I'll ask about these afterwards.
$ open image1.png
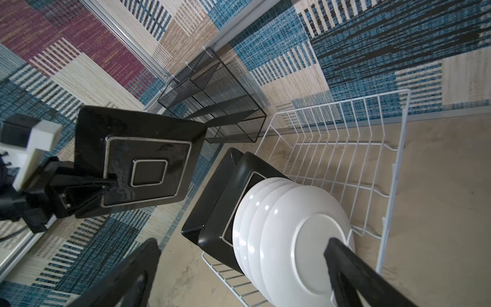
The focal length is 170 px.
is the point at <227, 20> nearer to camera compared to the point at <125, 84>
Yes
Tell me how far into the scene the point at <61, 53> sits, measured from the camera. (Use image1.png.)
60.2 cm
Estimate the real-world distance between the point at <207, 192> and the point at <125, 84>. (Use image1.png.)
64.1 cm
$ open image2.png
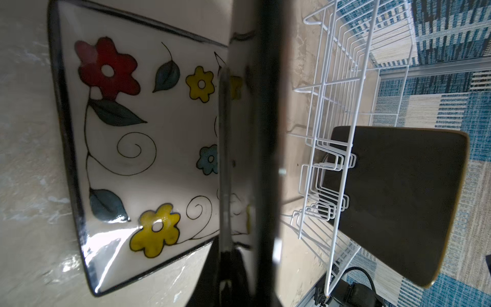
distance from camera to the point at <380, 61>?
67.4 cm
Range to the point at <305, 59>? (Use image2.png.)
32.9 cm
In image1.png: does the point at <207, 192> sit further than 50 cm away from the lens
No
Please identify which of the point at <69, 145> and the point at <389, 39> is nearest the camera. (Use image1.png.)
The point at <389, 39>
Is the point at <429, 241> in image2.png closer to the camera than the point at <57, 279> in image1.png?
Yes
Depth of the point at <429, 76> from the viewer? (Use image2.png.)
66.7 cm
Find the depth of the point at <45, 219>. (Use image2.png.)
13.1 cm
